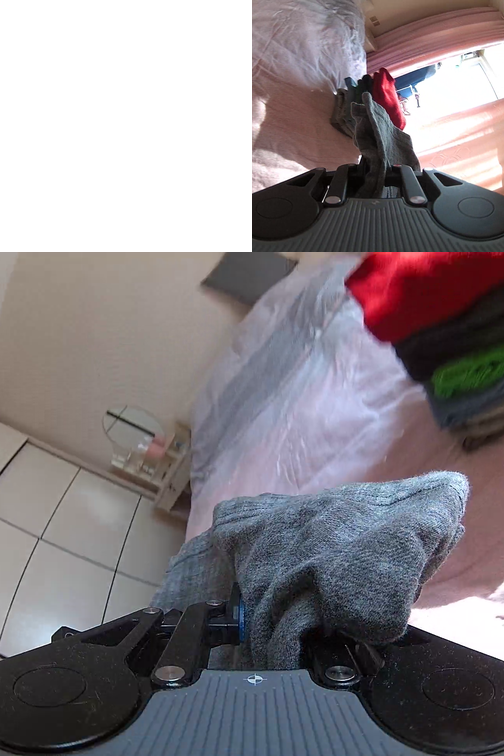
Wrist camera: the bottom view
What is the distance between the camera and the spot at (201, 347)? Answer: 1.67m.
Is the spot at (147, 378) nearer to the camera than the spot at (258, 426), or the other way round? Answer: The spot at (258, 426).
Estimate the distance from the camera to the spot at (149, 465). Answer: 2.25m.
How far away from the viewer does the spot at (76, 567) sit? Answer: 1.67m.
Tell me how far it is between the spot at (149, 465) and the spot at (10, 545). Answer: 1.27m.
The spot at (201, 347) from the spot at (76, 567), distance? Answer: 1.67m.
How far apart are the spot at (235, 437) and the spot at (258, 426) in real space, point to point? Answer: 0.21m.
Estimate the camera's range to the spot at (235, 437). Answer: 1.29m.
